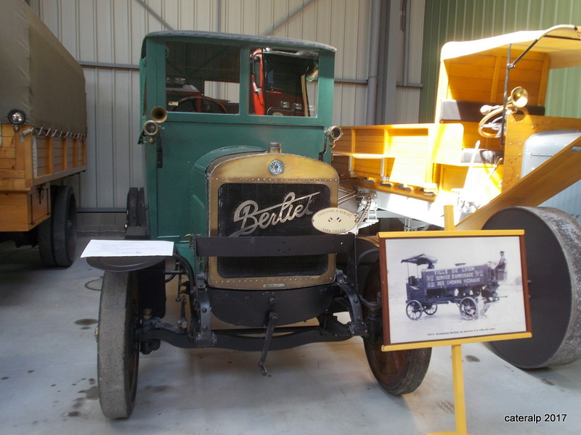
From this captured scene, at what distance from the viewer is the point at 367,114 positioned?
335 inches

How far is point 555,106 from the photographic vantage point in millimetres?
6105

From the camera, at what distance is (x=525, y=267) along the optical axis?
2.31 m

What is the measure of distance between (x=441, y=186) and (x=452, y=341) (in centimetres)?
265

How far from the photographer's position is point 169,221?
11.1ft

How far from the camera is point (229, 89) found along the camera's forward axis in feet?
13.1

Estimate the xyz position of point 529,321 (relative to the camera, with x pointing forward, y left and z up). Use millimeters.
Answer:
(2271, -1112, -486)

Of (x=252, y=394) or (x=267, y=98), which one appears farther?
(x=267, y=98)

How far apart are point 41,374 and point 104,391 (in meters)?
0.94

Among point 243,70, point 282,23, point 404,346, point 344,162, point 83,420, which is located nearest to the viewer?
point 404,346

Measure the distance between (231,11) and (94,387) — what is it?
6.59 meters

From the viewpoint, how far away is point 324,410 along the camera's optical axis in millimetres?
2654

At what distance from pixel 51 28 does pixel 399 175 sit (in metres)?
5.58

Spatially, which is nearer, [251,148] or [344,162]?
[251,148]

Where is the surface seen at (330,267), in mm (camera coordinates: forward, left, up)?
(2672, -221, -273)

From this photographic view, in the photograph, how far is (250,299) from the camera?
2514 mm

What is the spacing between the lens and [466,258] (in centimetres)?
222

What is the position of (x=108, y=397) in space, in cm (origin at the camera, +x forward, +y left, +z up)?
(234, 87, -87)

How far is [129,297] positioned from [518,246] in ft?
6.35

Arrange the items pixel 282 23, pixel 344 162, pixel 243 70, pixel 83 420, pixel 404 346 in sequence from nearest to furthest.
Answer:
1. pixel 404 346
2. pixel 83 420
3. pixel 243 70
4. pixel 344 162
5. pixel 282 23

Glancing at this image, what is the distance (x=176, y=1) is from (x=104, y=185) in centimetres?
308

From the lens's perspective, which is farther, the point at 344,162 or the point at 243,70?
the point at 344,162

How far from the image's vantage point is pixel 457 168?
14.4 ft
